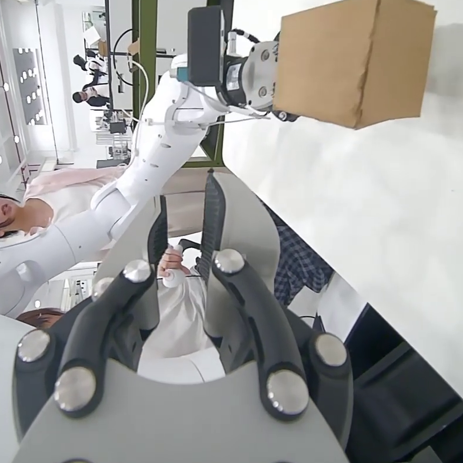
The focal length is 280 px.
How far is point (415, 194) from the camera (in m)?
0.270
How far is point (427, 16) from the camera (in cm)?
18.0
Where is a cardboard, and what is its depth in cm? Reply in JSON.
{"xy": [355, 59], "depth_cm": 18.1}
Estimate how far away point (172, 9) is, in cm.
141.9
